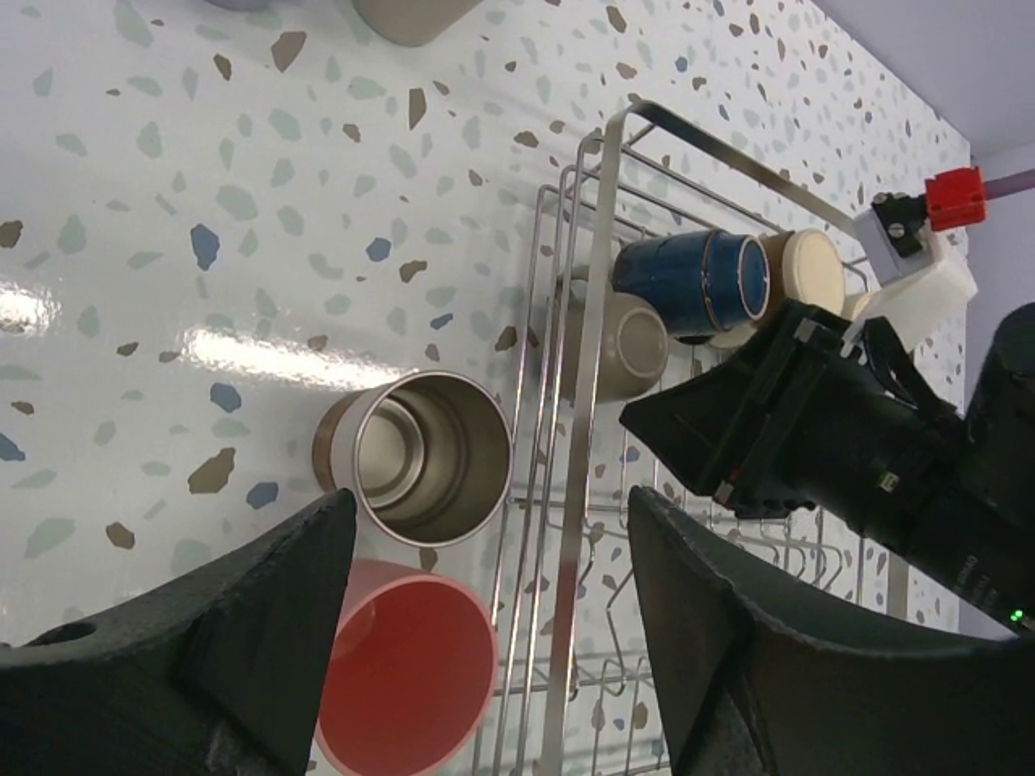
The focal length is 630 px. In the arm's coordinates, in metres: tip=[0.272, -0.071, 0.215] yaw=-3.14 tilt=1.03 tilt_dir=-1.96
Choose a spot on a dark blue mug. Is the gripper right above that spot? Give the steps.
Dark blue mug: at (702, 278)
Spot straight below the gripper: (285, 465)
Gap right in the picture ≈ 0.209 m
Gap up in the picture ≈ 0.108 m
Picture right, in the arm's axes = (cos(yaw), sin(yaw)) = (cos(-3.14), sin(-3.14)) = (-1.000, -0.002)
Picture up, in the arm's axes = (-sin(yaw), cos(yaw)) = (0.002, -1.000)
Move = gap right * picture right + gap up * picture up = 0.209 * (-1.000, -0.002) + 0.108 * (0.002, -1.000) = (-0.209, -0.108) m
New position = tip + move = (0.272, -0.071) + (-0.209, -0.108) = (0.063, -0.179) m
Length of the move = sqrt((-0.209)^2 + (-0.108)^2) = 0.235 m
Lined up (within 0.02 m)? 0.235 >= 0.02, so no
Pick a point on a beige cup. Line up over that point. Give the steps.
Beige cup: at (634, 343)
Spot straight below the gripper: (285, 465)
Gap right in the picture ≈ 0.166 m
Gap up in the picture ≈ 0.068 m
Picture right, in the arm's axes = (cos(yaw), sin(yaw)) = (cos(-3.14), sin(-3.14)) = (-1.000, -0.002)
Picture up, in the arm's axes = (-sin(yaw), cos(yaw)) = (0.002, -1.000)
Move = gap right * picture right + gap up * picture up = 0.166 * (-1.000, -0.002) + 0.068 * (0.002, -1.000) = (-0.166, -0.068) m
New position = tip + move = (0.272, -0.071) + (-0.166, -0.068) = (0.106, -0.139) m
Length of the move = sqrt((-0.166)^2 + (-0.068)^2) = 0.179 m
Lined up to begin with (within 0.02 m)? 0.179 >= 0.02, so no
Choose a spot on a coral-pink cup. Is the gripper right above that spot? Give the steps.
Coral-pink cup: at (411, 671)
Spot straight below the gripper: (285, 465)
Gap right in the picture ≈ 0.044 m
Gap up in the picture ≈ -0.092 m
Picture right, in the arm's axes = (cos(yaw), sin(yaw)) = (cos(-3.14), sin(-3.14)) = (-1.000, -0.002)
Picture up, in the arm's axes = (-sin(yaw), cos(yaw)) = (0.002, -1.000)
Move = gap right * picture right + gap up * picture up = 0.044 * (-1.000, -0.002) + (-0.092) * (0.002, -1.000) = (-0.044, 0.092) m
New position = tip + move = (0.272, -0.071) + (-0.044, 0.092) = (0.228, 0.021) m
Length of the move = sqrt((-0.044)^2 + 0.092^2) = 0.102 m
Lined up (within 0.02 m)? 0.102 >= 0.02, so no
